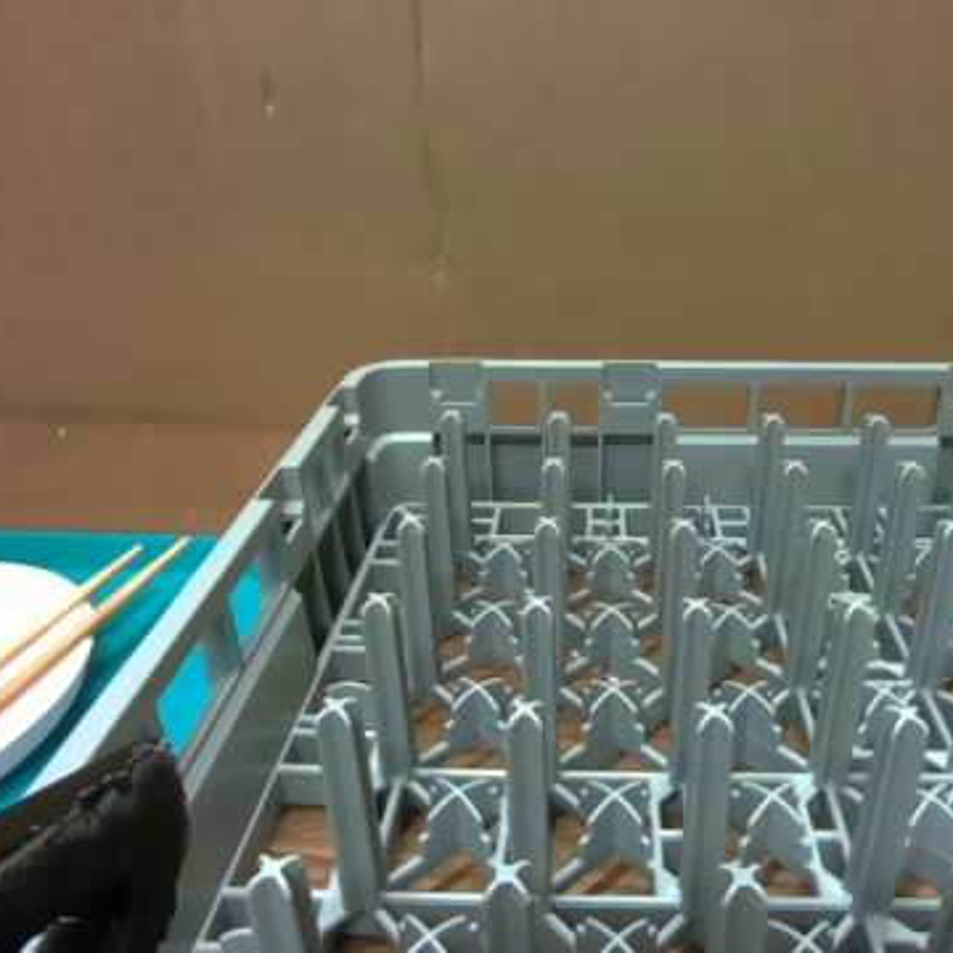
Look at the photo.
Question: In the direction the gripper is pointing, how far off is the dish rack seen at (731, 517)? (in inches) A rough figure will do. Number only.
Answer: 14

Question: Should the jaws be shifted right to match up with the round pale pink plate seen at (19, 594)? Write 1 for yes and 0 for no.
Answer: 0

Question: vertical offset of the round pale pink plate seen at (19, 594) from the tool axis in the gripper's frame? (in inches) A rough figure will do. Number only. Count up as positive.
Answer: -6

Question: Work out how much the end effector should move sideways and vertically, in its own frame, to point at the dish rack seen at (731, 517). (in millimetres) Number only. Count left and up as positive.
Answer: (-76, -151)

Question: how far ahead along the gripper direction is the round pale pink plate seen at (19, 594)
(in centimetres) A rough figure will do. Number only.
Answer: 26

